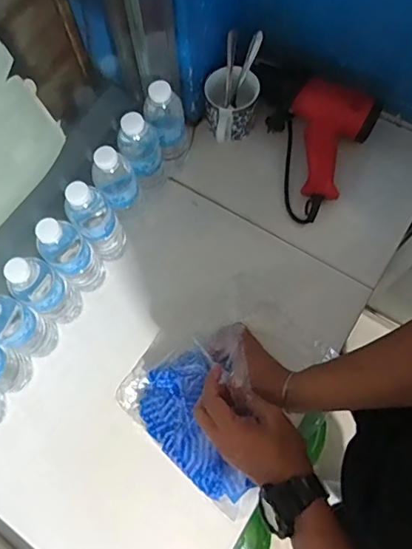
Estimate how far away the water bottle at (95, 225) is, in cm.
70.8
